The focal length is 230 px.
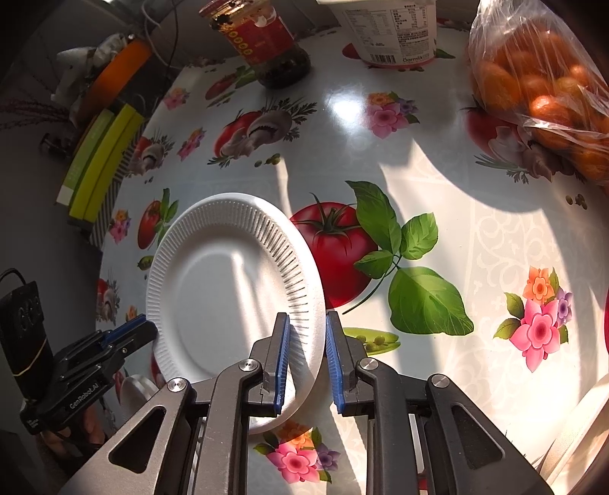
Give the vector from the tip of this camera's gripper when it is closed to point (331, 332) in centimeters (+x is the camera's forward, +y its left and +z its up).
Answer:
(-2.8, -1.1, 0.3)

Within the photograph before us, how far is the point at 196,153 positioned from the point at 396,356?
289mm

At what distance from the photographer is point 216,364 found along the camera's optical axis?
15.2 cm

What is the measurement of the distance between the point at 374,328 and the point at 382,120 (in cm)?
14.6

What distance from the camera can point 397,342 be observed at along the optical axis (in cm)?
11.0

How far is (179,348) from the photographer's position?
6.71 inches

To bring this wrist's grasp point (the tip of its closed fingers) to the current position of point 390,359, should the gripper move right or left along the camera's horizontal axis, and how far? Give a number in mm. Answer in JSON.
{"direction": "right", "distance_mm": 45}

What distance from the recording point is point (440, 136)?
0.408ft

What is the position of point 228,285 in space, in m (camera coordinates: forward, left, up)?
(0.160, 0.054, -0.019)

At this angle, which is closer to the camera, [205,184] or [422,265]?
[422,265]

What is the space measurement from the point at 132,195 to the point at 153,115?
0.508 ft

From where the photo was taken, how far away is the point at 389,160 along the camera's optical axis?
0.137 meters

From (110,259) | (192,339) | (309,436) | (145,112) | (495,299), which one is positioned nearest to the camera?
(495,299)

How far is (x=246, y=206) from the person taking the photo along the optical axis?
0.148 meters

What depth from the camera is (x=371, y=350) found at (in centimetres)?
11.5

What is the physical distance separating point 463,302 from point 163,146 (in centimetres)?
43.3

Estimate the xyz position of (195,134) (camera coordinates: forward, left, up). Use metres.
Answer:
(0.265, 0.150, 0.171)

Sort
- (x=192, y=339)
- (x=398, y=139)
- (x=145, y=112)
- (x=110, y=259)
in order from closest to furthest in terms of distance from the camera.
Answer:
(x=398, y=139)
(x=192, y=339)
(x=110, y=259)
(x=145, y=112)

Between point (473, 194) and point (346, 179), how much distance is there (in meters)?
0.083

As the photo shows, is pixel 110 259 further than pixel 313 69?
Yes

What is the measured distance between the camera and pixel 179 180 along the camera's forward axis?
245 millimetres

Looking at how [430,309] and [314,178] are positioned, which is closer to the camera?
[430,309]

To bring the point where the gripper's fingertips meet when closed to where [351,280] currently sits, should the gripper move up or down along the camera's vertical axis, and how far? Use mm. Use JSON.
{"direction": "up", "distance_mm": 24}

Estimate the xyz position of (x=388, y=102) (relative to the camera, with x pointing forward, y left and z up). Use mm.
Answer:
(149, -67, 125)

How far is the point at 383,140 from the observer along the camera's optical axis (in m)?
0.142

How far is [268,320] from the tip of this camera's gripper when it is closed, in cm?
2.6

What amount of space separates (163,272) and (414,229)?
0.201 meters
